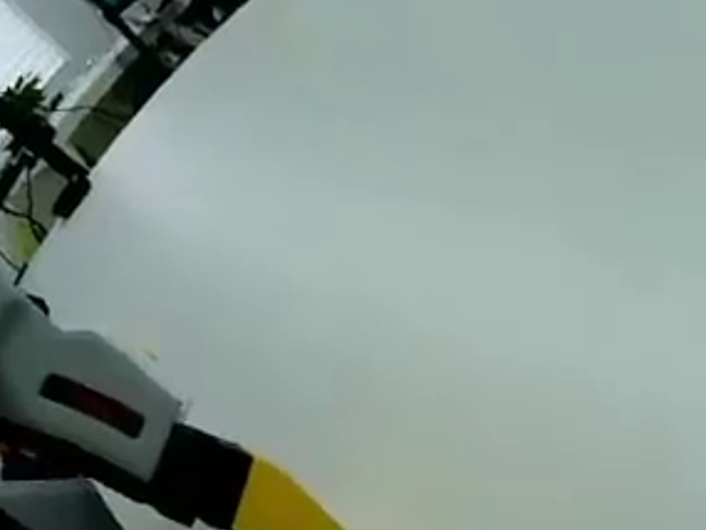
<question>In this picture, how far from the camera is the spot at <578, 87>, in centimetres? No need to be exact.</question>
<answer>The depth is 22 centimetres.</answer>
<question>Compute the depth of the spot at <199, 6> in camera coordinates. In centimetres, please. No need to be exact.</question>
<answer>It's roughly 198 centimetres from the lens.</answer>
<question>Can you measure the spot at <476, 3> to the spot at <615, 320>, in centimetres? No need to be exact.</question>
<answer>27 centimetres</answer>
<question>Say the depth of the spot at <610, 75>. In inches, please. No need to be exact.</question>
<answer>That's 8 inches.</answer>
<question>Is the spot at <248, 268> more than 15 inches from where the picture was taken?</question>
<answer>no</answer>
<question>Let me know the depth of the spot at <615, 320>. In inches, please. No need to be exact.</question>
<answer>It's 6 inches away.</answer>
